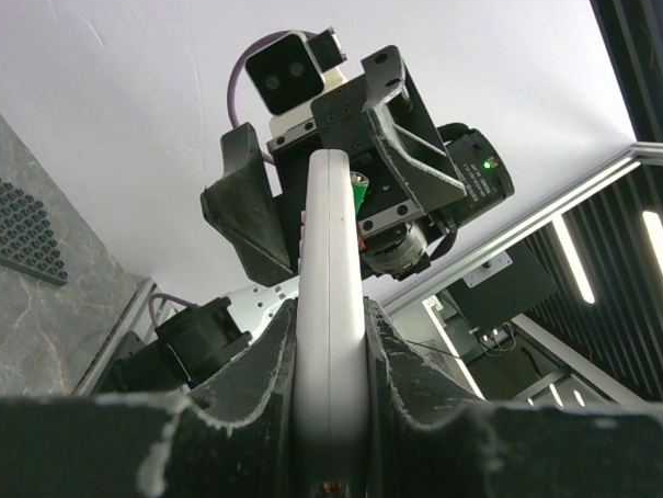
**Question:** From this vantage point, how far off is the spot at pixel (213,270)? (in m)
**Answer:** 0.846 m

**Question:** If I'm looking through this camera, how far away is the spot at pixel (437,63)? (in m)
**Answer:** 0.816 m

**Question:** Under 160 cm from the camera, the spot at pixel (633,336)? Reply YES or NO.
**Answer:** NO

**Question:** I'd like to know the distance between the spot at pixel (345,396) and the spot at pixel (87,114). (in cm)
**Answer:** 79.0 cm

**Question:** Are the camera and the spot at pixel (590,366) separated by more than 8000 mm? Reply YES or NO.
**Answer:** NO

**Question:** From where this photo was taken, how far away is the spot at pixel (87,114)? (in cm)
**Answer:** 74.1 cm

